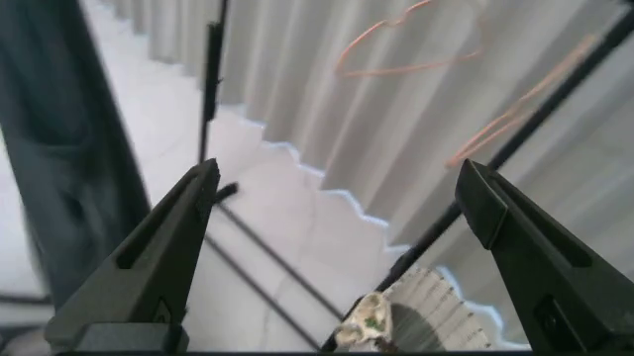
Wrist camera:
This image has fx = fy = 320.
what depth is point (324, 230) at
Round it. approx. 142 cm
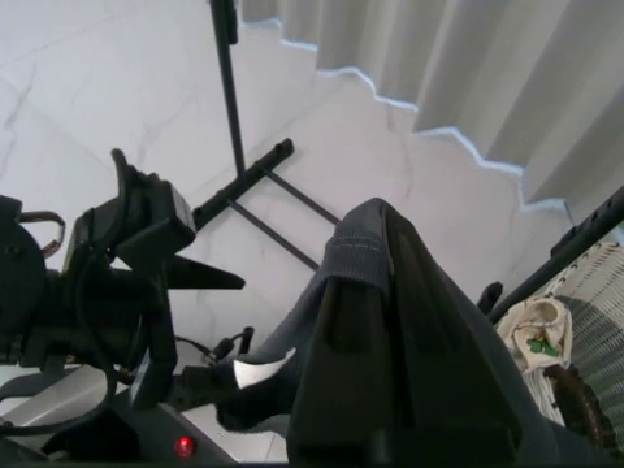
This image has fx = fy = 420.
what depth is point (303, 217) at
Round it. approx. 117 cm
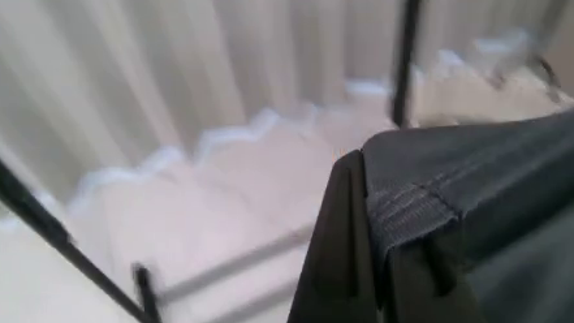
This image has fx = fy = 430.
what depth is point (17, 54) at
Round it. approx. 115 cm
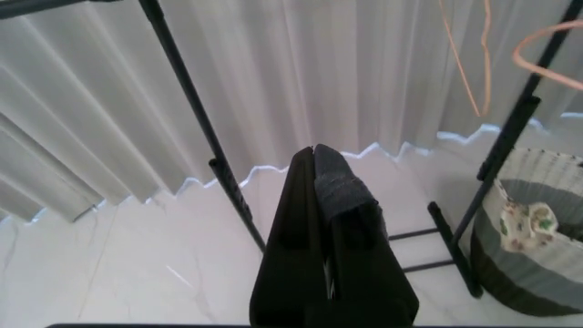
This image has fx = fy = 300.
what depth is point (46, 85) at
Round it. approx. 108 cm
